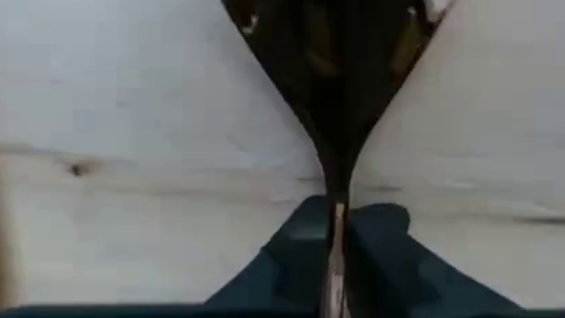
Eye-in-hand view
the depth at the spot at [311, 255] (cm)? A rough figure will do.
7 centimeters.
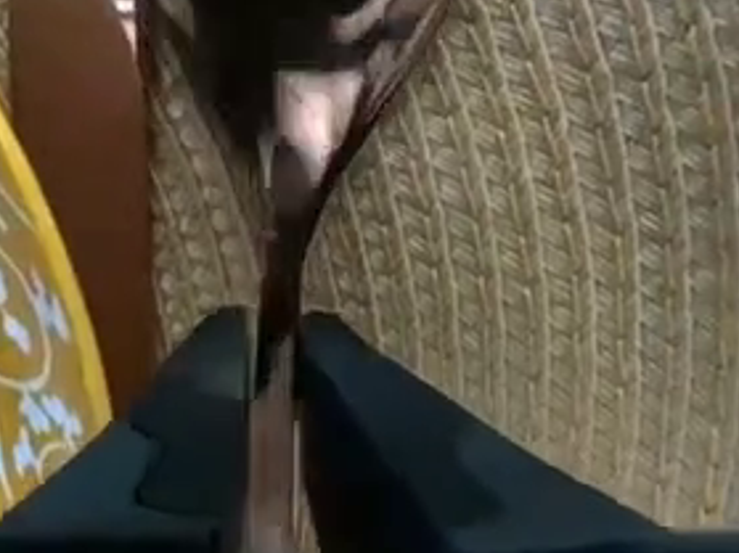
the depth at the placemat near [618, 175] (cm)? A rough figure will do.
10 centimeters.
